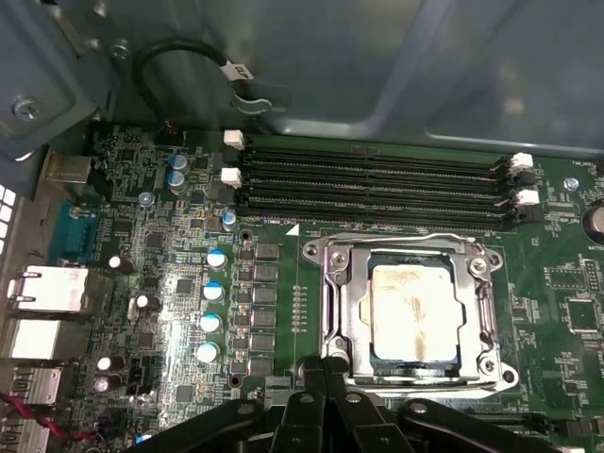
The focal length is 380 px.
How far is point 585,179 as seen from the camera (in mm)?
211

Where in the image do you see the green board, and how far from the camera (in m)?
(171,311), 0.169 m

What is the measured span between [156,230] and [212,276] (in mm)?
36

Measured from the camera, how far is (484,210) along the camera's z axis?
0.196 meters

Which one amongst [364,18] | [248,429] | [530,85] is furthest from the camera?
[530,85]

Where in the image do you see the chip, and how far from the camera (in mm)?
(412, 313), 172 mm

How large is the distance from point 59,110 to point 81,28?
0.029 metres

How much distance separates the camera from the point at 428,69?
0.154 metres

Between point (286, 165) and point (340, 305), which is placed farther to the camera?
point (286, 165)

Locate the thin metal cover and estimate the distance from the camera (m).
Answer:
[357,302], 0.172 m

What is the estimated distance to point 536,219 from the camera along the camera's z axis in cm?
18.0

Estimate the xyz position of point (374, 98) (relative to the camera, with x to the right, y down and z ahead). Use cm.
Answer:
(3.5, -6.2, 17.6)

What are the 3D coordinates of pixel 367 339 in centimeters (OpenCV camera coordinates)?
(3.0, 4.9, 16.7)

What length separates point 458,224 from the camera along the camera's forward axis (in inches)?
7.57

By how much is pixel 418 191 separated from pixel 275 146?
3.12 inches

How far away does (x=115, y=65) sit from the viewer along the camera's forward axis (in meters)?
0.149

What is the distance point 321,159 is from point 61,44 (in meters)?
0.117

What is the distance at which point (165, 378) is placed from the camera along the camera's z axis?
0.528 feet

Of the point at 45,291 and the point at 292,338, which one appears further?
the point at 292,338

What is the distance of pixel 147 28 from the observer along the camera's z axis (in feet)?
0.451
